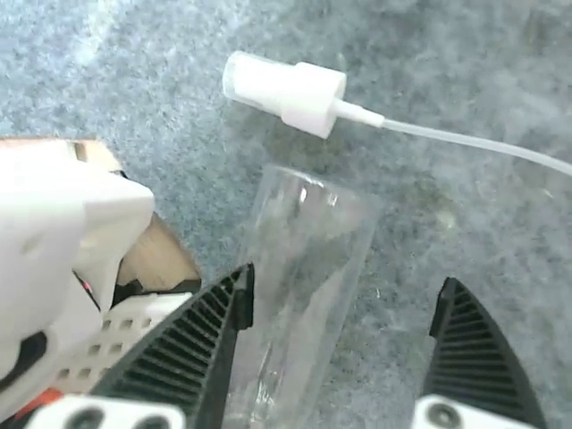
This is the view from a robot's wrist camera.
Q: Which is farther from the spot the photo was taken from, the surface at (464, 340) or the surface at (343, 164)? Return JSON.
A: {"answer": "surface at (343, 164)"}
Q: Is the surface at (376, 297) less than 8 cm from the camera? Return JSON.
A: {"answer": false}
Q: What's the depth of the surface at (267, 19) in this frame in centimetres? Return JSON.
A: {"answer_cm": 17.7}
